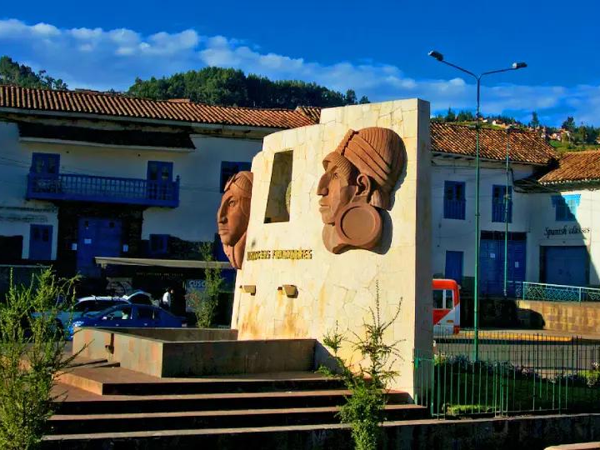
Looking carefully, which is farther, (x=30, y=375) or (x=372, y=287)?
(x=372, y=287)

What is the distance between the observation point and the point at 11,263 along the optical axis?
35.1m

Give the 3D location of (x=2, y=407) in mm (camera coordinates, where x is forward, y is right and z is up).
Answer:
(8457, -2871, -1760)

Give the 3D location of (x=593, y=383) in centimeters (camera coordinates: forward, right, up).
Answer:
(1450, 492, -266)

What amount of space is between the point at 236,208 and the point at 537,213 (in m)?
28.2

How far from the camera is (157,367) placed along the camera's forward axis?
40.6 feet

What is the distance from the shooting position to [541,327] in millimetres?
35833

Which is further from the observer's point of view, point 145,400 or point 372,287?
point 372,287

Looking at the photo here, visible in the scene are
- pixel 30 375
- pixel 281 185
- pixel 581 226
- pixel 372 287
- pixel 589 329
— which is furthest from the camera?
pixel 581 226

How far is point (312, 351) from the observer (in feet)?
45.1

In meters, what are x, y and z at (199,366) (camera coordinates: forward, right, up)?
(12.56, -1.45, -2.04)

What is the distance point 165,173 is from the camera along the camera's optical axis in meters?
37.7

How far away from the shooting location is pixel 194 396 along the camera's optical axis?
37.7 feet

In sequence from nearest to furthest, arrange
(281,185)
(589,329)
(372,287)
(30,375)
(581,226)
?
(30,375)
(372,287)
(281,185)
(589,329)
(581,226)

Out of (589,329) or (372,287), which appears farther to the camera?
(589,329)

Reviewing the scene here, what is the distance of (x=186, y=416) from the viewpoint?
35.5 feet

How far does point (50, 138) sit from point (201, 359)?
24831 millimetres

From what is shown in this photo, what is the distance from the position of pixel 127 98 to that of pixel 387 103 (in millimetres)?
27876

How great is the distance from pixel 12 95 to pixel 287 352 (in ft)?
88.6

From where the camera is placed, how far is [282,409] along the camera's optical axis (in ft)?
38.0

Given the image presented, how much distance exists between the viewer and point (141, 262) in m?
34.5

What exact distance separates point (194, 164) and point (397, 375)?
90.9ft

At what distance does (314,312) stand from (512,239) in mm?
29170
